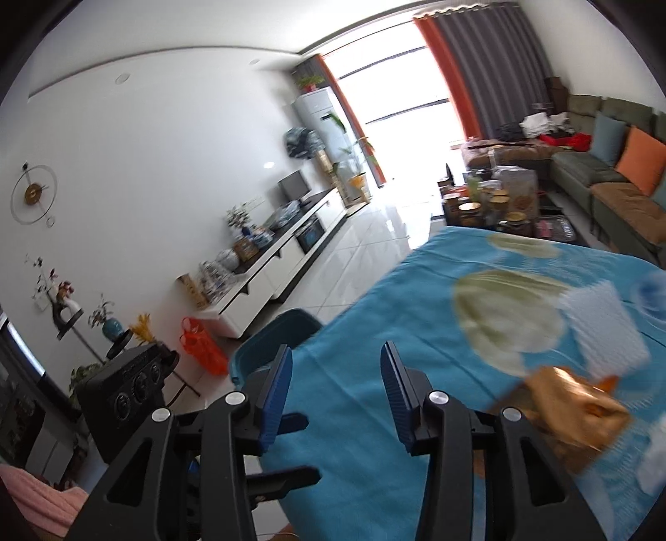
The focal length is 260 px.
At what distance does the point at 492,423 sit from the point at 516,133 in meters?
3.041

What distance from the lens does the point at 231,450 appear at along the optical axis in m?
0.056

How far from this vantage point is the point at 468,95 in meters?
2.253

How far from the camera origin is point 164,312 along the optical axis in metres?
1.513

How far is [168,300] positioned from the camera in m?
1.552

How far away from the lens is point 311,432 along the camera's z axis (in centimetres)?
23.1

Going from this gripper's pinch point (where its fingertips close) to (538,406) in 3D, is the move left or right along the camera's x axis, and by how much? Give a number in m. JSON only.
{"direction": "right", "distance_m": 0.122}

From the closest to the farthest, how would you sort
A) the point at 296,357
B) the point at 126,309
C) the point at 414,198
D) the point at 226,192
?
the point at 296,357 → the point at 126,309 → the point at 226,192 → the point at 414,198

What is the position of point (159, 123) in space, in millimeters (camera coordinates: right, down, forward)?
(-1474, -1379, 1422)

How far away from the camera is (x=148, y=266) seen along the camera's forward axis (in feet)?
4.743

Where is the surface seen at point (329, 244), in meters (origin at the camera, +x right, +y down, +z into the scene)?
(-0.060, -0.448, 2.617)

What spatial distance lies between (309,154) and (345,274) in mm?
1837

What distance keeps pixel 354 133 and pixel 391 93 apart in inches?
36.31

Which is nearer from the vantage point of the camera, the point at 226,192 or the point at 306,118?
the point at 226,192

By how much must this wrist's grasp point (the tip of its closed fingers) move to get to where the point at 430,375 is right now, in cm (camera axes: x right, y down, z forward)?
(9.2, 4.9, 10.0)

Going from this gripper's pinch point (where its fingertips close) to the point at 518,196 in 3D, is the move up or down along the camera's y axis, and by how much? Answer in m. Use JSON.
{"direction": "up", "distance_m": 0.410}

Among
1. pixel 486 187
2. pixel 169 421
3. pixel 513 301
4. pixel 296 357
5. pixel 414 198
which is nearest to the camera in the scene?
pixel 169 421

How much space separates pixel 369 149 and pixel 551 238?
10.189 ft

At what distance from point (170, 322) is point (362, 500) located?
1.832 meters

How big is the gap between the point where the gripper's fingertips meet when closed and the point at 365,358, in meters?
0.163

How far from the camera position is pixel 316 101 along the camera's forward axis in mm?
2716

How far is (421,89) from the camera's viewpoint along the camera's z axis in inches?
106.10

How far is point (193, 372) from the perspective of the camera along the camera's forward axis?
63.79 inches

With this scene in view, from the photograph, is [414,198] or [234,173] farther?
[414,198]

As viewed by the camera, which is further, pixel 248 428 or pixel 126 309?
pixel 126 309

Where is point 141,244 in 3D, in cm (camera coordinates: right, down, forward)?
(-136.2, -30.7, 140.6)

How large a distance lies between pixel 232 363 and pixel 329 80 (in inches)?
151.30
